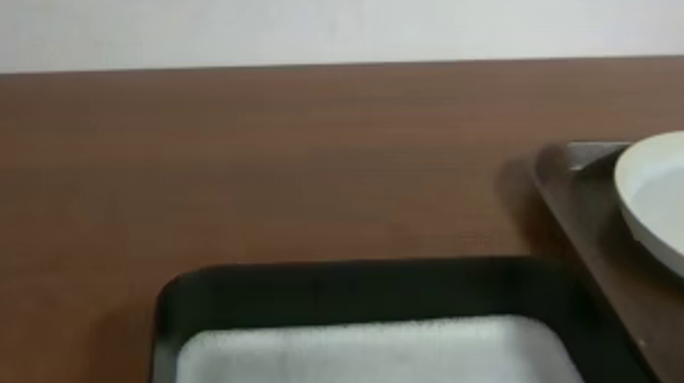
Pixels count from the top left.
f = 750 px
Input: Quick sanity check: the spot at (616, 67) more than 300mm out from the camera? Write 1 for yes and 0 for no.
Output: 1
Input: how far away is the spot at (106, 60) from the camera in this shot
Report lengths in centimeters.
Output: 60.4cm
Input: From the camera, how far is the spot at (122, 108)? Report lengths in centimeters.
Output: 54.7cm
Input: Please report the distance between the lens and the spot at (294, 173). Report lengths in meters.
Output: 0.483m
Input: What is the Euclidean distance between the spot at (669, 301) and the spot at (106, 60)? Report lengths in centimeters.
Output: 45.2cm
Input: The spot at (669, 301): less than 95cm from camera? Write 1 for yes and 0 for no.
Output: 1
